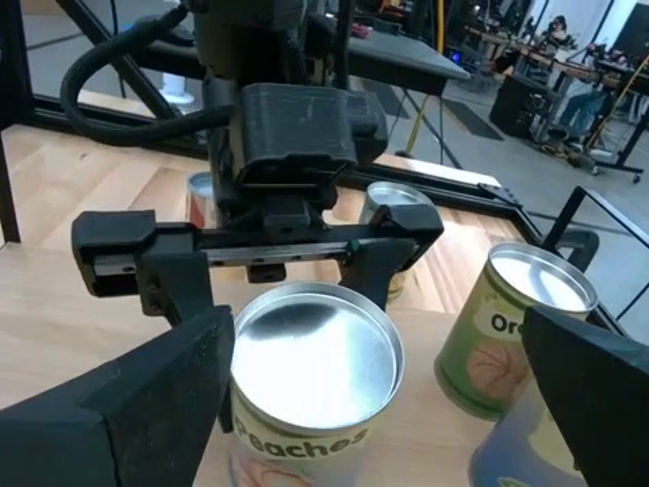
Query: Tell the distance of the fingers tips to the can seen at x=529, y=277. Reply in plain English.
Result: The fingertips are 185 millimeters from the can seen at x=529, y=277.
